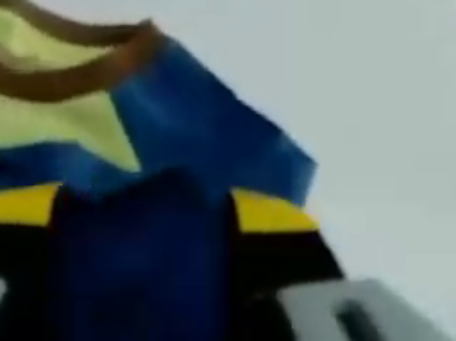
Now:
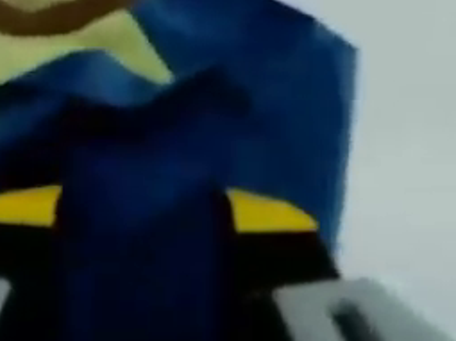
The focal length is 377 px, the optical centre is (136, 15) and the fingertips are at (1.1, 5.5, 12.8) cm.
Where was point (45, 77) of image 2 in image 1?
[19, 156]
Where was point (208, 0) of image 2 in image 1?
[185, 96]
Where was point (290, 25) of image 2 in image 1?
[257, 134]
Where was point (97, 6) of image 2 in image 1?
[80, 82]
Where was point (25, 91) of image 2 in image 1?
out of view
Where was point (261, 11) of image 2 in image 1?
[232, 116]
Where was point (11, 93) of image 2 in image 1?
out of view
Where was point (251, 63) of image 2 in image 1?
[215, 166]
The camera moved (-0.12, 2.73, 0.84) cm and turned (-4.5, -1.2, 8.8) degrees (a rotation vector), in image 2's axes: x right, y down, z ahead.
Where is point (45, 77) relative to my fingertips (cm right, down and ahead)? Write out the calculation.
In image 1: (19, 156)
Lens distortion: too large to triangulate
Depth ~ 13.6 cm
Right of the camera = (x - centre x) * depth / focal length = (45 - 136) * 13.6 / 377 = -3.3 cm
Down from the camera = (y - centre y) * depth / focal length = (77 - 15) * 13.6 / 377 = 2.2 cm
Offset = (right, down, depth) - fingertips = (-3.3, 2.2, 13.6) - (1.1, 5.5, 12.8) = (-4.4, -3.3, 0.8) cm
Between the fingers? no
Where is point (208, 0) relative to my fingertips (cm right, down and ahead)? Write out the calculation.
In image 1: (185, 96)
Lens distortion: small
With the camera's turn undone = (185, 96) rotated by (4.5, 1.2, -8.8) degrees = (202, 57)
Shift in y = 57 - 0 = 57 px
Pixels from centre = 57 - 15 = 42 px
Depth = (focal length * move down - pixels from centre * move ahead) / shift = (377 * 2.73 - 42 * 0.84) / 57 = (1029.21 - 35.28) / 57 = 993.93 / 57 = 17.4 cm
Right of the camera = (x - centre x) * depth / focal length = (208 - 136) * 17.4 / 377 = 3.3 cm
Down from the camera = (y - centre y) * depth / focal length = (0 - 15) * 17.4 / 377 = -0.7 cm
Offset = (right, down, depth) - fingertips = (3.3, -0.7, 17.4) - (1.1, 5.5, 12.8) = (2.2, -6.2, 4.6) cm
Between the fingers? no
